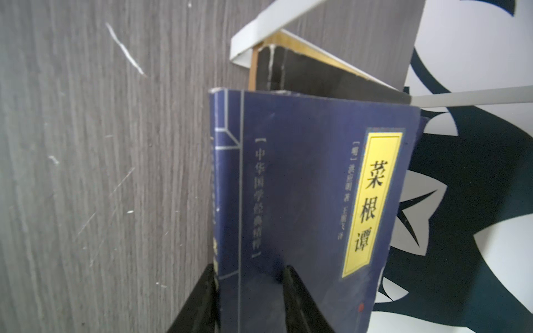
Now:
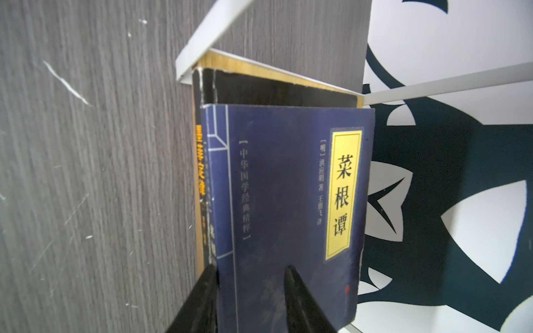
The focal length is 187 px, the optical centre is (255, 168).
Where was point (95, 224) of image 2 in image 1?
[137, 200]
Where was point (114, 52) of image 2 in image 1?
[174, 22]
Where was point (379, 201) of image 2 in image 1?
[404, 211]
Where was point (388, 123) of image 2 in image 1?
[426, 131]
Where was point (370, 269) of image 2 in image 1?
[385, 279]
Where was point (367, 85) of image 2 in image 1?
[407, 88]
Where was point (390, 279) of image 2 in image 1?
[406, 292]
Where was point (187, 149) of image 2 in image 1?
hidden
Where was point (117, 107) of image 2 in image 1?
[169, 81]
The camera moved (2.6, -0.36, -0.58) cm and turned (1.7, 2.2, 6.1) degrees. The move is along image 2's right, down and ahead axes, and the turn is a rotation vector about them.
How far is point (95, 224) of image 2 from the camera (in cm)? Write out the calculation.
Same point in image 1: (137, 200)
Lens distortion: small
Without the rotation = (137, 200) rotated by (-1.7, -2.2, -6.1) degrees = (130, 220)
Parallax in x = 130 - 95 = 35 px
Pixels from centre = 130 - 255 = -125 px
Depth = (focal length · move right - pixels from centre · move ahead) / parallax = (187 · 2.6 - (-125) · (-0.58)) / 35 = (486.2 - 72.5) / 35 = 413.7 / 35 = 11.8 cm
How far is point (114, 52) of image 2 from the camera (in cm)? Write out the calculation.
Same point in image 1: (174, 22)
Lens distortion: small, but non-square pixels can throw off triangulation
Estimated depth ≈ 11.1 cm
